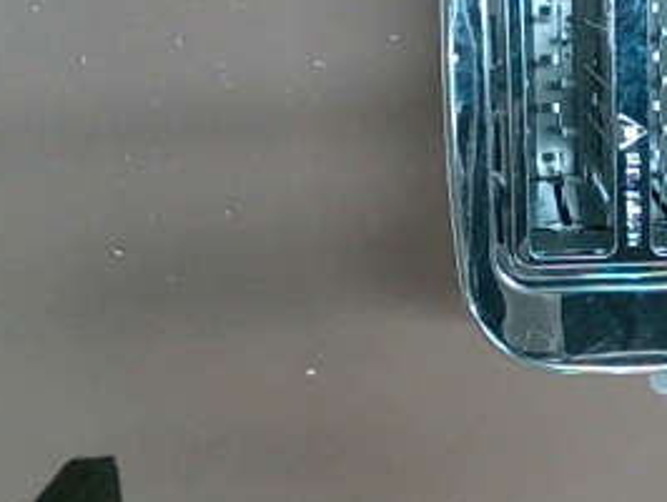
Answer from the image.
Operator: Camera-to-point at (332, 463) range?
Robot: That's 657 millimeters.
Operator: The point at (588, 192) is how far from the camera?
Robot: Somewhere near 451 millimeters.
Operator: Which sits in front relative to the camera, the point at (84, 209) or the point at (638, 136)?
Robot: Looks like the point at (638, 136).
